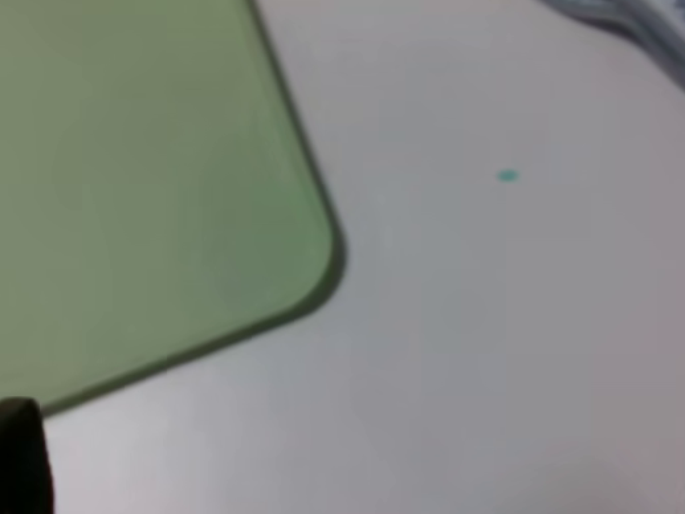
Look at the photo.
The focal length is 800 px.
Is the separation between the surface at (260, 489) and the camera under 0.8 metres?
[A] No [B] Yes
B
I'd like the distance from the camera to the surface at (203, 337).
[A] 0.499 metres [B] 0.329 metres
B
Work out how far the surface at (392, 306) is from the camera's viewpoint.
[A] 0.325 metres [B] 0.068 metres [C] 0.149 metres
A
